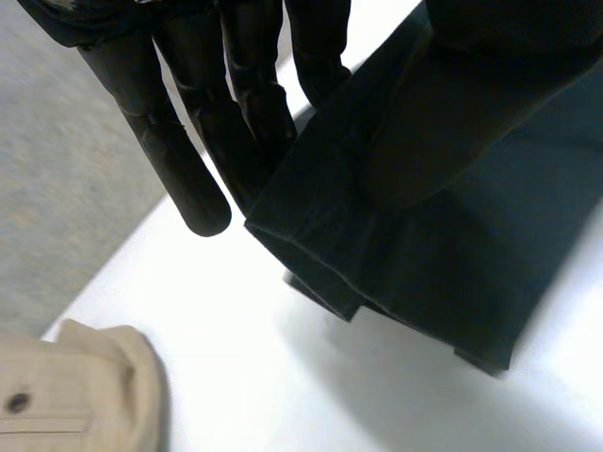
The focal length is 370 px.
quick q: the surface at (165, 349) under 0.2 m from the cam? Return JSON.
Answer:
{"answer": false}
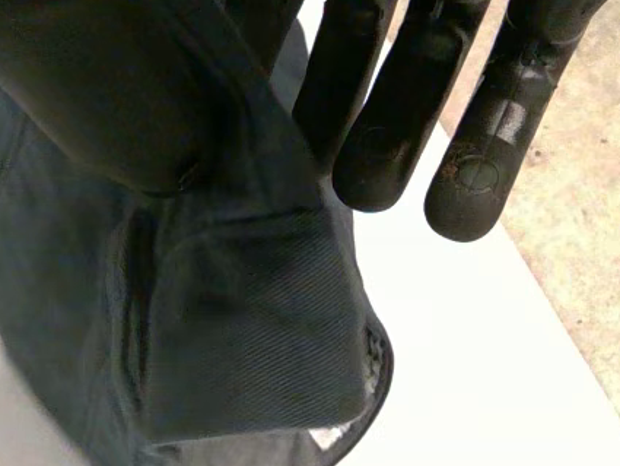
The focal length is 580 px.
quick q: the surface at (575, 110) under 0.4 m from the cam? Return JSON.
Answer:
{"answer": false}
